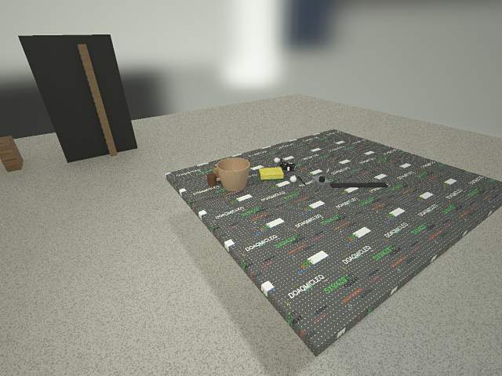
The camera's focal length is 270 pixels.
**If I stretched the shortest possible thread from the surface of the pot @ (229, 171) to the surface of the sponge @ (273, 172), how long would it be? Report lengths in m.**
0.056 m

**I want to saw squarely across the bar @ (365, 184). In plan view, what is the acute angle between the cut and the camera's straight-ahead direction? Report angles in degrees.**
1°

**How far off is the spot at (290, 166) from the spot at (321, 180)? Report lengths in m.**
0.163 m

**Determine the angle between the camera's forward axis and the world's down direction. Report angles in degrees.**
60°

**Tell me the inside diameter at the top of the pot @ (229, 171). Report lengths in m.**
0.121 m

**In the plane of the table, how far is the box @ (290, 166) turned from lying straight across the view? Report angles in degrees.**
25°

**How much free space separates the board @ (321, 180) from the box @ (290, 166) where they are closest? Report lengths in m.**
0.093 m

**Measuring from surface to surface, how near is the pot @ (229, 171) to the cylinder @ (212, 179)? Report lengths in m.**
0.016 m

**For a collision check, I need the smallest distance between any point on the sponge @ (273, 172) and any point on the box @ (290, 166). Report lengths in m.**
0.037 m

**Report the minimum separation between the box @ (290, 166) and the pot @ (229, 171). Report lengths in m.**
0.183 m

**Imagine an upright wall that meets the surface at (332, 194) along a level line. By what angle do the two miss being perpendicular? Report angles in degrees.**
0°

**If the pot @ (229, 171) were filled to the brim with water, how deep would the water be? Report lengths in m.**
0.086 m

